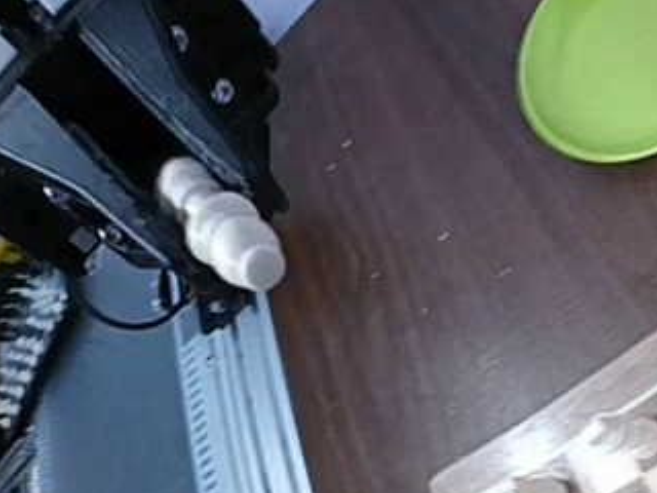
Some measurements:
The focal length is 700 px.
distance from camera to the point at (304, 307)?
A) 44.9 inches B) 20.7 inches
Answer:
B
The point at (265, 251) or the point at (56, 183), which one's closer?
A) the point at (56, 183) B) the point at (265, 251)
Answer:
B
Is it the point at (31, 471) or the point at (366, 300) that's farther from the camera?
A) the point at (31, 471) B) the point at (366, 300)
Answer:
A
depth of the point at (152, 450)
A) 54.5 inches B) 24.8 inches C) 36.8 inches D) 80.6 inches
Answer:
B
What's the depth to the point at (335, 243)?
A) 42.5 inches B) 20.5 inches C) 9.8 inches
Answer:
B
